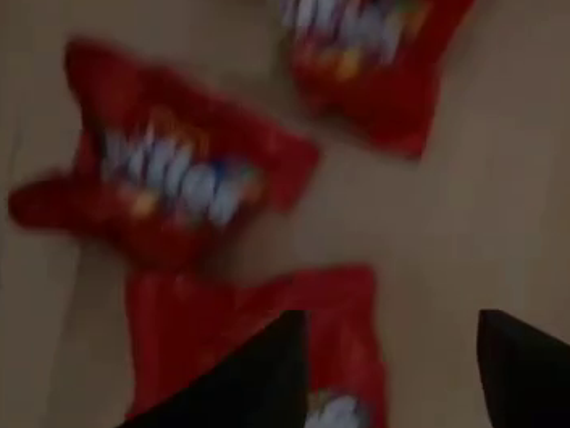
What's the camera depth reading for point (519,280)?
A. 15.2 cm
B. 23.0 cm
A.
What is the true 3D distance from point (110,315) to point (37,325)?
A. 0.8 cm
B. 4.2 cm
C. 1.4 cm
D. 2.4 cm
D.
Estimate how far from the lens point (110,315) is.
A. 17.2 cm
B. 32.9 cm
A.
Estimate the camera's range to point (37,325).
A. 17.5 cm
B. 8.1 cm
A.
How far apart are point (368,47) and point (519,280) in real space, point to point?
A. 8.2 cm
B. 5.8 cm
A.
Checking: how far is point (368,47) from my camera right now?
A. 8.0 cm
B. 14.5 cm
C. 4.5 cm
B.
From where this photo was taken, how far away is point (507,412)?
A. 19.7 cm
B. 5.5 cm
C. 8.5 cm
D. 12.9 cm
C.
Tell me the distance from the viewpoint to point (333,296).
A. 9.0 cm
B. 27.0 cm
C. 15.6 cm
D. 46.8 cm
C.
